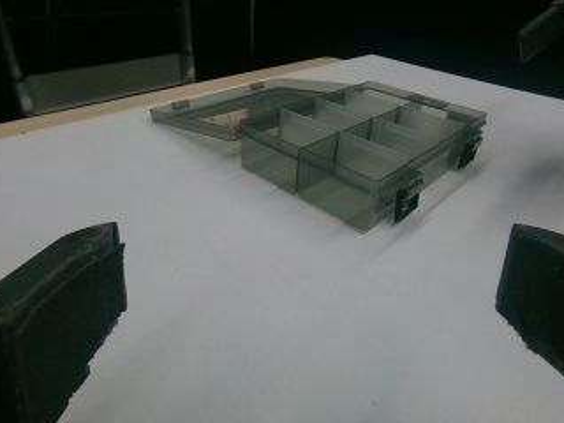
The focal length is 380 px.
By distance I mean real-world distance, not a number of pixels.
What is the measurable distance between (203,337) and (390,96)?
32.4 centimetres

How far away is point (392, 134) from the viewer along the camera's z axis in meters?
0.325

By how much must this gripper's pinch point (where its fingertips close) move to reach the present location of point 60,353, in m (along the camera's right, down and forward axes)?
(-0.044, 0.016, -0.052)

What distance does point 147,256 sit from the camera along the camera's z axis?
0.231 m

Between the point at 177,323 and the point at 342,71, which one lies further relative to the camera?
the point at 342,71

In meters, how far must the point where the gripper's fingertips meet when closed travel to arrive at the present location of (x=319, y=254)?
0.132

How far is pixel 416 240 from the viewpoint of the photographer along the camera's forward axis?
26.2 cm

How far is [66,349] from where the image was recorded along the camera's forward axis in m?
0.063

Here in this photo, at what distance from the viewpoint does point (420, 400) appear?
0.168 metres

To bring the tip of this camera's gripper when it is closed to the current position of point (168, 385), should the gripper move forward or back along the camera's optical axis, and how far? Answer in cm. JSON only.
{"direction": "forward", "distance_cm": 5.2}

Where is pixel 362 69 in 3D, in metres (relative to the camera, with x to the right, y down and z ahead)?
(0.127, -0.225, 0.607)

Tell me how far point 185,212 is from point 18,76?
1276 millimetres

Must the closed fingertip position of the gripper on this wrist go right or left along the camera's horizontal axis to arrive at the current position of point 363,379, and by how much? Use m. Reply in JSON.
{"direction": "right", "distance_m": 0.029}

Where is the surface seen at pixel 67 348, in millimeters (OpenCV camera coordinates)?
(-36, 23, 64)

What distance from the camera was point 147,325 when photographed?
0.191m

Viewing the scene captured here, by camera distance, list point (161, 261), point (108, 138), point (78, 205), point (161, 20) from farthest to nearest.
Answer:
point (161, 20)
point (108, 138)
point (78, 205)
point (161, 261)

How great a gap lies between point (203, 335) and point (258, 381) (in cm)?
3.6

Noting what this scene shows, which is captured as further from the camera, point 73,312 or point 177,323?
point 177,323

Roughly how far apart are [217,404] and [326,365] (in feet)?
0.172

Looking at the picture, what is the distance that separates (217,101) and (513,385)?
15.31 inches

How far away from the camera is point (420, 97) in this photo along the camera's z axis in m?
0.393

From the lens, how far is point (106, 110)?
42.0 centimetres

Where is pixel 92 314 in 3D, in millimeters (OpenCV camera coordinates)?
(-35, 19, 70)

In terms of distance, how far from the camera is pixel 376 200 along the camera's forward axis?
0.248 metres

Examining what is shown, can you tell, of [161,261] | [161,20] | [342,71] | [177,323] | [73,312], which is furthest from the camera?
[161,20]

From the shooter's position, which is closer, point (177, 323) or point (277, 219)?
point (177, 323)

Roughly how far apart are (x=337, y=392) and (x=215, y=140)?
0.264 m
